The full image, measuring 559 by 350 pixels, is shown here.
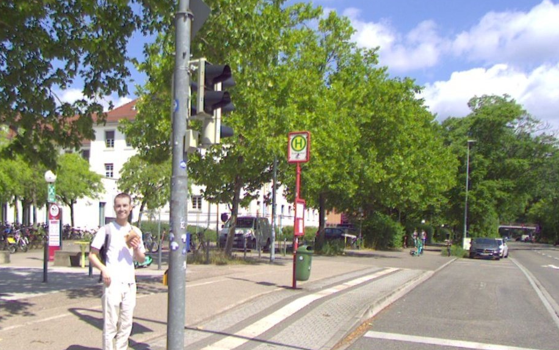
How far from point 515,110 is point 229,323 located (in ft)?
208

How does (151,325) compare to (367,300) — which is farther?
(367,300)

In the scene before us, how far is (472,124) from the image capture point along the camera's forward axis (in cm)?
6815

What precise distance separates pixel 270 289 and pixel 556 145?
202 feet

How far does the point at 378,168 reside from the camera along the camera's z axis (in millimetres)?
30970

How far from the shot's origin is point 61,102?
39.0ft

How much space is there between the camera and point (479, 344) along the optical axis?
891cm

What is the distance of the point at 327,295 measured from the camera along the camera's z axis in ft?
39.3

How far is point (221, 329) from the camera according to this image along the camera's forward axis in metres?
8.49

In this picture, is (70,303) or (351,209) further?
(351,209)

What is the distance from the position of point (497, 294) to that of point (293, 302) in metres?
7.33

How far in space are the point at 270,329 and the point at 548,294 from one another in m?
11.1

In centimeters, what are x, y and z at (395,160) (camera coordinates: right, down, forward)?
(557, -59, 3214)

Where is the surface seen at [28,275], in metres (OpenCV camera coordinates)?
(-6.13, 2.34, 13.99)

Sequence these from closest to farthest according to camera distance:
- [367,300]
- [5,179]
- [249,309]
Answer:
[249,309] → [367,300] → [5,179]

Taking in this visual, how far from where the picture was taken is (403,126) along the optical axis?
33182 mm

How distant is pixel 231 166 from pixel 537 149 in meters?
54.7

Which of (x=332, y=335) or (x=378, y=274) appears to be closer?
(x=332, y=335)

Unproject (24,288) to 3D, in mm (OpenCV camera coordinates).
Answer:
(-4762, 2031, 10656)

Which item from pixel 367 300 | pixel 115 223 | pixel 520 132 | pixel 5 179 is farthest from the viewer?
pixel 520 132

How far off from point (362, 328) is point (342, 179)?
2049cm

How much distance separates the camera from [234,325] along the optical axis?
8858 millimetres

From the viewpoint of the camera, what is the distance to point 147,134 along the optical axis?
20489mm
